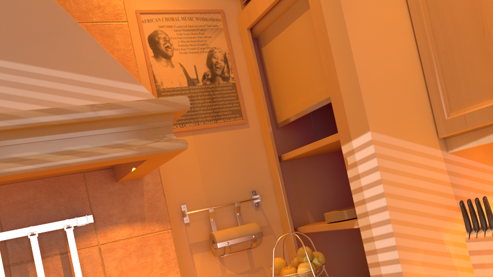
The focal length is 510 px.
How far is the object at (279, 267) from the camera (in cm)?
180.8
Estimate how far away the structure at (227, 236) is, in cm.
198.0
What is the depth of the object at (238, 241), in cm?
196.7
